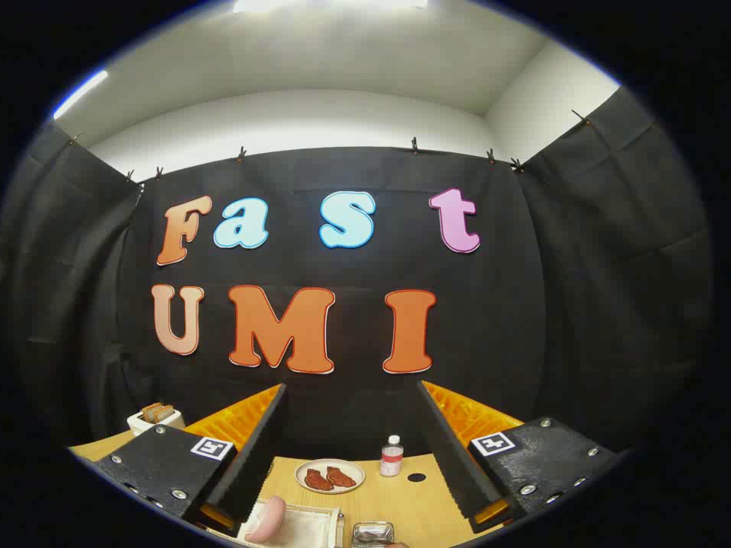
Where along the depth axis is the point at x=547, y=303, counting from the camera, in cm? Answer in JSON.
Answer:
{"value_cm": 74.9}
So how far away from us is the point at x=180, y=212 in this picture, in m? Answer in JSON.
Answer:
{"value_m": 0.798}
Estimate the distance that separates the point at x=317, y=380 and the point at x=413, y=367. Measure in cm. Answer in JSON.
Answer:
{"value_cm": 28.8}
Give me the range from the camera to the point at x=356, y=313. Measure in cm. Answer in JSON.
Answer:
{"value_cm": 71.6}
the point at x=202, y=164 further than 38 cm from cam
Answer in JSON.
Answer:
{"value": true}
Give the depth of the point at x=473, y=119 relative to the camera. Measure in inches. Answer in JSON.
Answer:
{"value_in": 45.0}
